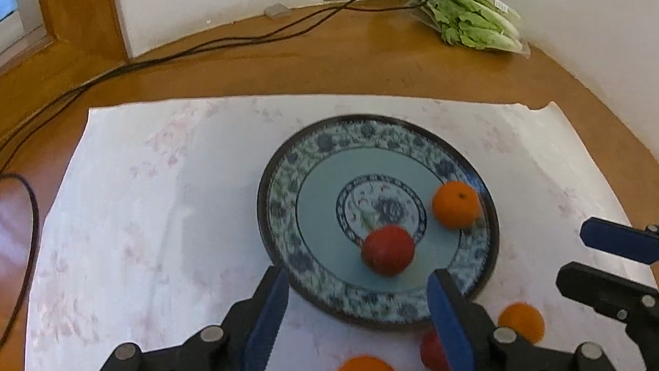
width of the red apple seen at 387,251 less than 2 cm? True or false?
false
To bring the red apple over to the blue patterned plate seen at 350,176, does the robot need to move it down or up in the image?
up
